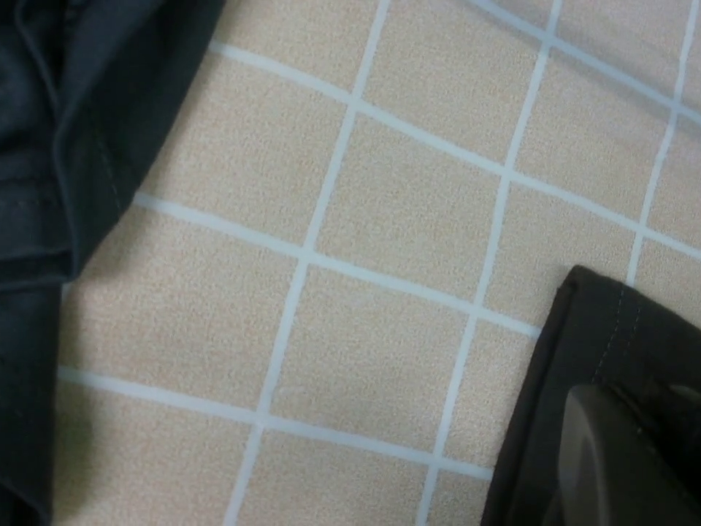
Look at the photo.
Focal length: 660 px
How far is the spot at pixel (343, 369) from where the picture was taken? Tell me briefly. About 16 cm.
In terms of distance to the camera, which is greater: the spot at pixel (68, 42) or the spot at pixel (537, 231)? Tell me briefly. Farther: the spot at pixel (537, 231)
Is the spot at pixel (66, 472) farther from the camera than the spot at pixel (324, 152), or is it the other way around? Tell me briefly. I think the spot at pixel (324, 152).
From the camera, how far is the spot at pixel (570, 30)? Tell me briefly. It's 19 cm away.
